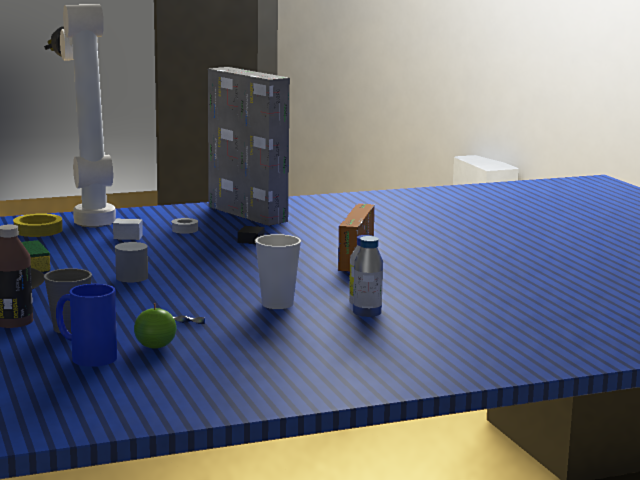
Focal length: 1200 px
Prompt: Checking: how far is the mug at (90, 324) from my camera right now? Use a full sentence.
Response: From where the picture was taken, the mug at (90, 324) is about 6 feet away.

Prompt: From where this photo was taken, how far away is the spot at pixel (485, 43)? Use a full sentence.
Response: As far as I can tell, the spot at pixel (485, 43) is 17 feet from the camera.

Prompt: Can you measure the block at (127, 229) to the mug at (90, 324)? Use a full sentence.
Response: The segment joining the block at (127, 229) and the mug at (90, 324) has a length of 2 feet.

